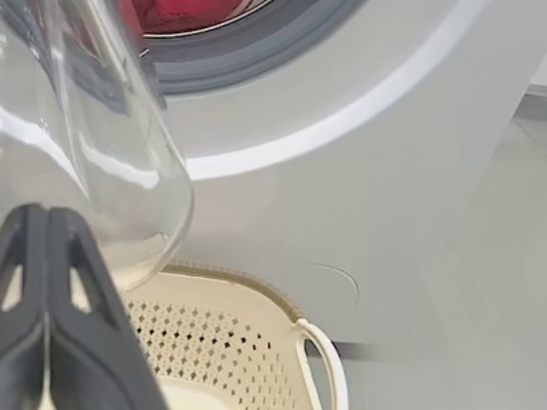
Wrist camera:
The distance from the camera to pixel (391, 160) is 589 millimetres.
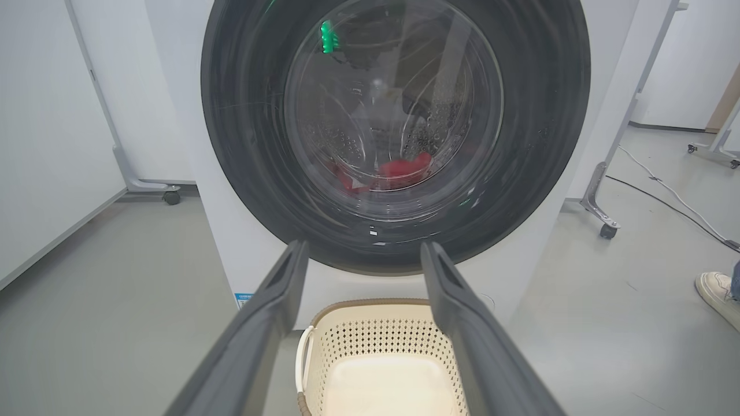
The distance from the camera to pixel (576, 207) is 1101 millimetres.
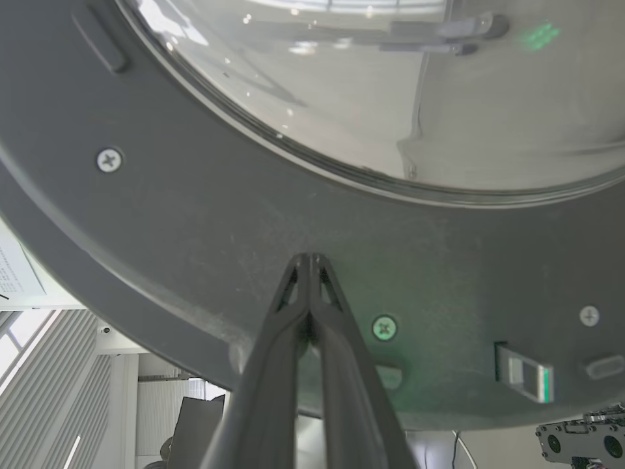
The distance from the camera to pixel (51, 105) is 109 millimetres.
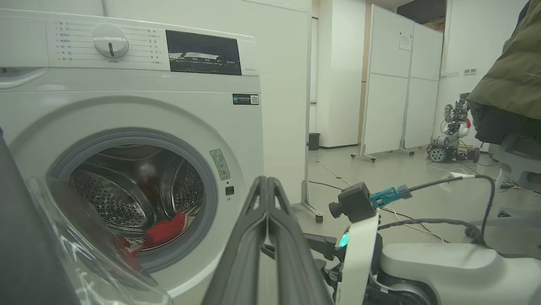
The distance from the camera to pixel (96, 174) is 409 millimetres.
